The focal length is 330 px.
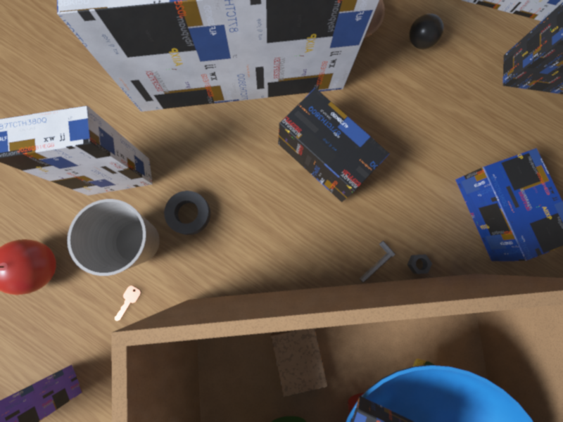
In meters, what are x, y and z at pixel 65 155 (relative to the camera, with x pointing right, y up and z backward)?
(-0.213, 0.054, -0.328)

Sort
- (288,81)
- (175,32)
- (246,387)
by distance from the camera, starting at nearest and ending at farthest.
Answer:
1. (175,32)
2. (246,387)
3. (288,81)

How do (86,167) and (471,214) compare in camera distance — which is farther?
(471,214)

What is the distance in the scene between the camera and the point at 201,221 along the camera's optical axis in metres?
0.448

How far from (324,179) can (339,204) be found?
4.6 centimetres

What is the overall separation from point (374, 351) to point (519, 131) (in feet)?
1.289

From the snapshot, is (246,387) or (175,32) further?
(246,387)

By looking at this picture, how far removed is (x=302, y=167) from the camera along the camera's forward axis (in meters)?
0.484

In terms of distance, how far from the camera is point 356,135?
16.34 inches

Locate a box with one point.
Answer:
[329,145]

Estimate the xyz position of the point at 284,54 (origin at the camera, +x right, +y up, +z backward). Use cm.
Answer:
(0.4, 18.9, -40.1)

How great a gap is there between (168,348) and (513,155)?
1.753 ft

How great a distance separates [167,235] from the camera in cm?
46.3

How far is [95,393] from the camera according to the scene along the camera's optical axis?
428 mm

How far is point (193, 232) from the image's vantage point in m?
0.448

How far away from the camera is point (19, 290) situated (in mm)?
400

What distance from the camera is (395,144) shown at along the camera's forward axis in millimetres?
494

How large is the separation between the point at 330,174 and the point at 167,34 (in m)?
0.237
